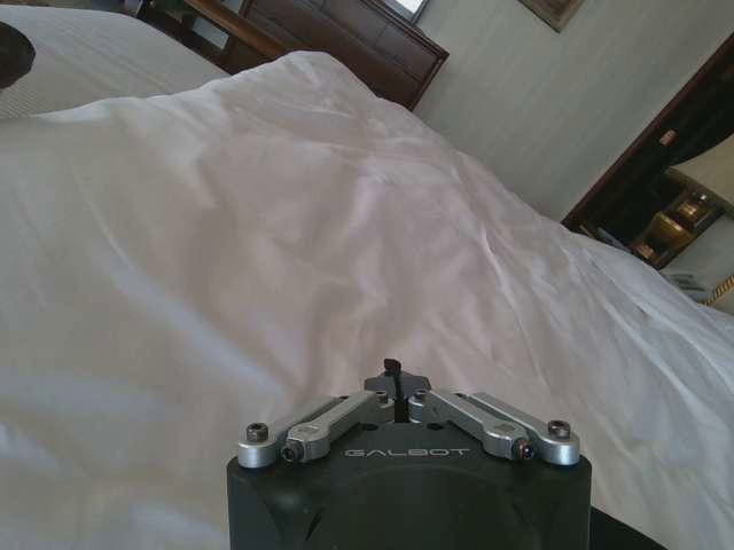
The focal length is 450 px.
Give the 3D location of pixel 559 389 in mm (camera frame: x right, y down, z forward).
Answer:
(183, 105, 435)

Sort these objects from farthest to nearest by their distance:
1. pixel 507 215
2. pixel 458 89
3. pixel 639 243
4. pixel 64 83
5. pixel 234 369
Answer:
pixel 458 89 > pixel 639 243 > pixel 507 215 > pixel 64 83 > pixel 234 369

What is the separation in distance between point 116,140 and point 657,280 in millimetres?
1460

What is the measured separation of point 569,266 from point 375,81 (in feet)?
6.840

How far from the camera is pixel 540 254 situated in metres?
0.891

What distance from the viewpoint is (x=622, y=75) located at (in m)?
3.119

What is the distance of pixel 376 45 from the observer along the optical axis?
262.2cm

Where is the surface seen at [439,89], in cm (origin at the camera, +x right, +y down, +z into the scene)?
(50.1, -135.3, 320.1)

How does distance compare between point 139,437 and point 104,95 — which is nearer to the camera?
point 139,437

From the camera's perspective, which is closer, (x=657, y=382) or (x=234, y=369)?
(x=234, y=369)

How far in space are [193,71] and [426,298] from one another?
3.365ft

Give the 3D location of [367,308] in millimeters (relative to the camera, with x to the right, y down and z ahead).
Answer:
(-1, 22, 350)

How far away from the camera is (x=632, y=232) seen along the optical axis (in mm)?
3313

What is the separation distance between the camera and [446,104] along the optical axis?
3.247 meters

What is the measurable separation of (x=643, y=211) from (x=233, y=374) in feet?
12.334

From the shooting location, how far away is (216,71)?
4.152 ft

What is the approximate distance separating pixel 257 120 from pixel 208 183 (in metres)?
0.229

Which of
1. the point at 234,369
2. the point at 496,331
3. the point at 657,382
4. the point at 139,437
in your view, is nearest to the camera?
the point at 139,437

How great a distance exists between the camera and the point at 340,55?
2650 mm

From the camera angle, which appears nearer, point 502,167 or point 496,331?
point 496,331

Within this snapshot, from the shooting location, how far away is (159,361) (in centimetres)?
19.2

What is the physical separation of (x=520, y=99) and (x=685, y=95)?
3.567 ft

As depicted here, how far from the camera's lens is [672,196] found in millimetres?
3199
